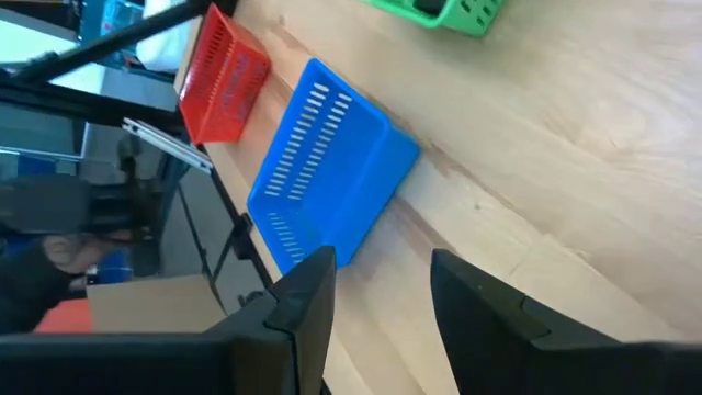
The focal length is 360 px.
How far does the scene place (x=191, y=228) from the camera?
2745 mm

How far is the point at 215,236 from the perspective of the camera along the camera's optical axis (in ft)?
7.916

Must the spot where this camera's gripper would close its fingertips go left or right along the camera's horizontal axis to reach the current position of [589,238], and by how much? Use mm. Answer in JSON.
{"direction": "right", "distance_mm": 114}

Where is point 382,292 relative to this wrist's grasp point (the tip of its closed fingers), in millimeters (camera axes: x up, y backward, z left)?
(-56, -175, -14)

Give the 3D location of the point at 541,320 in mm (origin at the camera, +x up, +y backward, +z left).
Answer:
(-22, -64, -34)

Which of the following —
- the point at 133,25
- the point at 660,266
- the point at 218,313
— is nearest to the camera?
the point at 660,266

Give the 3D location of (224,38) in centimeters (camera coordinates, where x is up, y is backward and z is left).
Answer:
(22.0, -48.1, 17.4)

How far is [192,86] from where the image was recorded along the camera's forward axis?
510 mm

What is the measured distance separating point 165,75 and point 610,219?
8.829 ft

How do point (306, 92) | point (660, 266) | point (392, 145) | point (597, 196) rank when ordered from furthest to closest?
point (306, 92), point (392, 145), point (597, 196), point (660, 266)

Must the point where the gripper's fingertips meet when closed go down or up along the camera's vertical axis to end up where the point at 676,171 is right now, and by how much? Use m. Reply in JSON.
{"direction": "up", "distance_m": 0.032}

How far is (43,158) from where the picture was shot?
11.141 ft

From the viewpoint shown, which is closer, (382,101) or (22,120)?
(382,101)

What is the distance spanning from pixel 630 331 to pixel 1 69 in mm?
669

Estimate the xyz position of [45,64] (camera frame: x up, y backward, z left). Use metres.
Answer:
(0.176, -0.454, 0.397)

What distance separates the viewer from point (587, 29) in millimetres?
192

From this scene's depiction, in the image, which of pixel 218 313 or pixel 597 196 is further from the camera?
pixel 218 313

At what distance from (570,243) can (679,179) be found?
0.178ft

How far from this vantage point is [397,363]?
26.8cm

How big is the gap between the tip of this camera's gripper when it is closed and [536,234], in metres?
0.135

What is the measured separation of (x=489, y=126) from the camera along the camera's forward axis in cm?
22.9

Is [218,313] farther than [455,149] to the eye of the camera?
Yes

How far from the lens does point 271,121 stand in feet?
1.411

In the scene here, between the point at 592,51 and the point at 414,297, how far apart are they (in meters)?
0.189

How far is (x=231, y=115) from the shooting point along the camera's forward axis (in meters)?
0.457

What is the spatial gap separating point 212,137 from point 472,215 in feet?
1.181

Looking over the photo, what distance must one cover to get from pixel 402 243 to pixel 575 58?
0.161 meters
